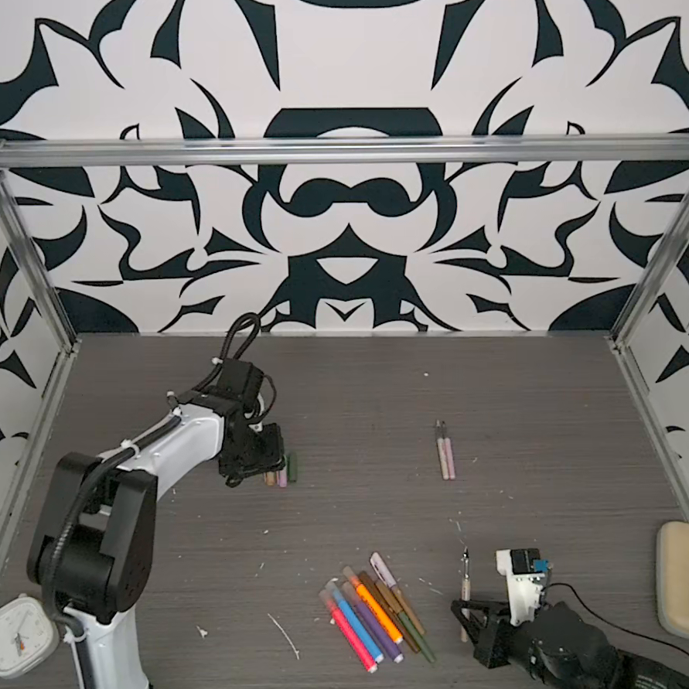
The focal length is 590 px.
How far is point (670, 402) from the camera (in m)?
1.142
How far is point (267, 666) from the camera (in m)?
0.823
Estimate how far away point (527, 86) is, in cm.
88.7
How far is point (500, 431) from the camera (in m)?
1.077
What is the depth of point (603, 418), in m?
1.127
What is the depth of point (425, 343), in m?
1.268
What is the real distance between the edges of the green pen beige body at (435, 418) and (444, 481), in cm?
12.4
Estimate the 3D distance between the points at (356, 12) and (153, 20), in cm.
28.5
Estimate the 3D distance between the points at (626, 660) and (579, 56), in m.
0.821
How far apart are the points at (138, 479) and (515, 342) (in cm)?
95.8
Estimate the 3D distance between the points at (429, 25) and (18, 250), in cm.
79.6
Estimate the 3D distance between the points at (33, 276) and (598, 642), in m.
1.092
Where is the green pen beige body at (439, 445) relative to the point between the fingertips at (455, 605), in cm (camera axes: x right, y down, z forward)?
2.8, -20.1, 24.2
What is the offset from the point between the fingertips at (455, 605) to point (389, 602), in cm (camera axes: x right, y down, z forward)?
-8.5, 1.5, 5.5
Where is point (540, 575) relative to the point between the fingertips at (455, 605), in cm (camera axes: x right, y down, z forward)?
8.6, -6.8, -8.7
